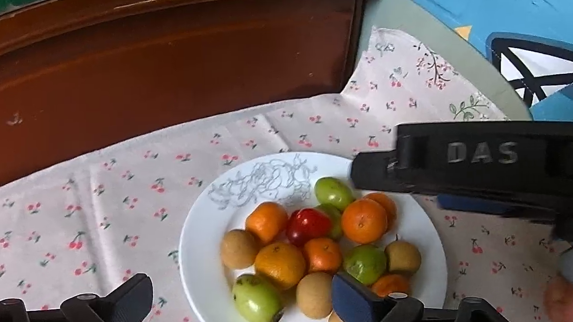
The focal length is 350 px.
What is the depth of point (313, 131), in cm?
36.5
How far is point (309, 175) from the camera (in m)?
0.308
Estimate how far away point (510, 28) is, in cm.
20.6
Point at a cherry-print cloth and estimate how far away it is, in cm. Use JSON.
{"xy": [98, 218], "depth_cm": 28.0}
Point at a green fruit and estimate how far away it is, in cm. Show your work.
Position in the image: (256, 298)
Edges: (235, 282), (280, 319)
Size in pixels = √((280 - 235)² + (319 - 282)²) = 58 px
Actual size ≈ 3.6 cm
Distance = focal length · actual size / size in pixels = 350 · 3.6 / 58 = 21.7 cm
